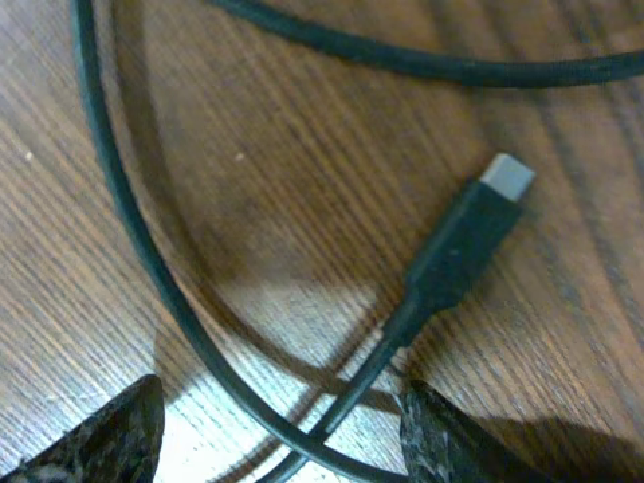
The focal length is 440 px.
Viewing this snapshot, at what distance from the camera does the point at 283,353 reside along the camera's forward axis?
9.7cm

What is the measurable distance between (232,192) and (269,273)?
0.019m

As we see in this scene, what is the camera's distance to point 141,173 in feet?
0.275

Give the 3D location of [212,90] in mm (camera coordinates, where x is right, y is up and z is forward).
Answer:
(-21, 28, 80)

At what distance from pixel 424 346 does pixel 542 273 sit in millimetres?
29

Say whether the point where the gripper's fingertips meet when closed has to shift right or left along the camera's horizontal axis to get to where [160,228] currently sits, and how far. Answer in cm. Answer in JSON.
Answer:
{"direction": "left", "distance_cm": 2.5}

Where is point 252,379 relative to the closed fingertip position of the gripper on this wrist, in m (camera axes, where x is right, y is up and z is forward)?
(-0.008, 0.003, 0.004)

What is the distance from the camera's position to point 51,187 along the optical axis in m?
0.083

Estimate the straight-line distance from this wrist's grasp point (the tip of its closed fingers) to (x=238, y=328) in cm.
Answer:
1.9

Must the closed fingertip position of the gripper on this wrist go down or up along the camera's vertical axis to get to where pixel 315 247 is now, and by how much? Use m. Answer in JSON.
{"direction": "up", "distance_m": 0.033}

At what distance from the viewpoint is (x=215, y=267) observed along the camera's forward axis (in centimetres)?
9.0

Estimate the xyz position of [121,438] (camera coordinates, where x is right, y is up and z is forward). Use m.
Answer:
(-0.033, -0.032, 0.069)

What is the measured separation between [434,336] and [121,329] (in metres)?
0.069

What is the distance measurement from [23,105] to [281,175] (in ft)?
0.169

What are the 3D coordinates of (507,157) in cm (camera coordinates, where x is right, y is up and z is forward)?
(3.5, 1.6, 8.6)

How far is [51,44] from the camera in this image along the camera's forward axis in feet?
0.249

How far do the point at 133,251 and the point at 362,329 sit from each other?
0.052m

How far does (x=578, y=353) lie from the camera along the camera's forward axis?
0.102 metres

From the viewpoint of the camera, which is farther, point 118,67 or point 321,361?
point 321,361

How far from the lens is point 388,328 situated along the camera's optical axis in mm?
95

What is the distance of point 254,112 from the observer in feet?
0.269

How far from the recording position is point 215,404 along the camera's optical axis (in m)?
0.100

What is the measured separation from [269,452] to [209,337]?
0.034 metres
